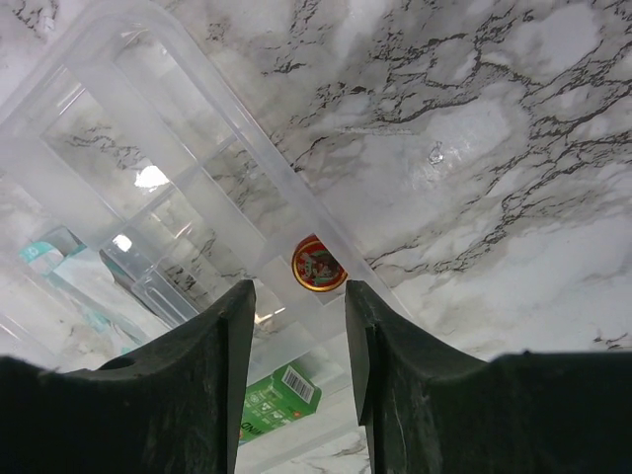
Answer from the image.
Regarding the picture, is the small round red-and-gold tin at (318, 263) down or up from the green carton at (278, 396)?
Answer:
up
Robot gripper fingers open to 5.9 cm: is the small round red-and-gold tin at (318, 263) narrow enough to fit between them?
Answer:
yes
